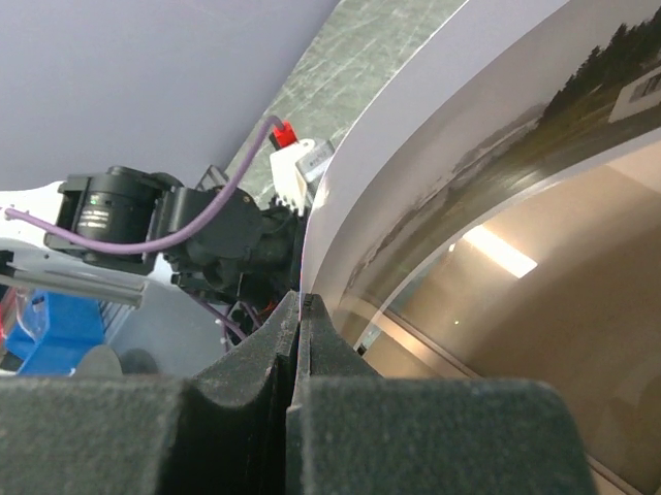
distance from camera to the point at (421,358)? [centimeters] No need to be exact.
That's 47 cm.
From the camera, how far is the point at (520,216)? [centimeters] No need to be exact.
I'd estimate 45 cm.
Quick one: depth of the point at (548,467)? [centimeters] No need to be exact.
It's 3 cm away.
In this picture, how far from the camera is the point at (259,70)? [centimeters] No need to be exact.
Somewhere near 75 cm.
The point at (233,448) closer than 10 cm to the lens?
Yes.
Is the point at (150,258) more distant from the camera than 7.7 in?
Yes.
